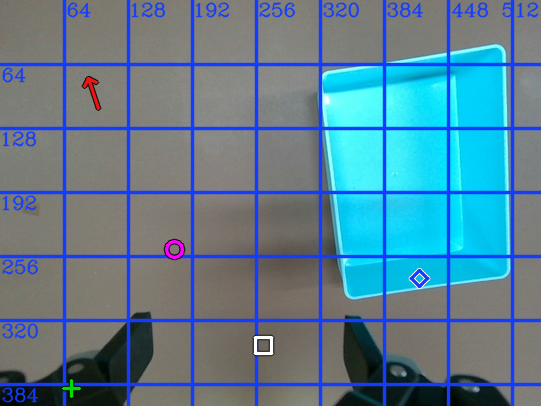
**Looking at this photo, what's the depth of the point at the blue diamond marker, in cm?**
49.4 cm

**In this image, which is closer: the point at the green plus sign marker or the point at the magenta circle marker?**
the point at the green plus sign marker

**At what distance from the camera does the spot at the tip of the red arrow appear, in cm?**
52.6 cm

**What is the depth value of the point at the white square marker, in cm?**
60.2 cm

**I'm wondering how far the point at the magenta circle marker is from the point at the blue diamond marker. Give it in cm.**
40.4 cm

